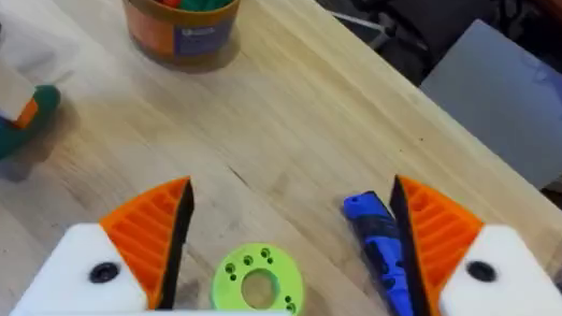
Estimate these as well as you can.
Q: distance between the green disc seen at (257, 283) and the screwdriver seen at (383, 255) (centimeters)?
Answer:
Approximately 13.5 centimeters
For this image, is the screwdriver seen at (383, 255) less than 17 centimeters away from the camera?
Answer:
No
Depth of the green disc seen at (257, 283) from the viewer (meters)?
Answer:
Approximately 0.381 meters
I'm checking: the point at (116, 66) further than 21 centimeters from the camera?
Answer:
Yes
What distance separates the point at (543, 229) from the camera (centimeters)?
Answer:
Approximately 53.7 centimeters
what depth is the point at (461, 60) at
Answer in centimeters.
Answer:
Approximately 138.3 centimeters
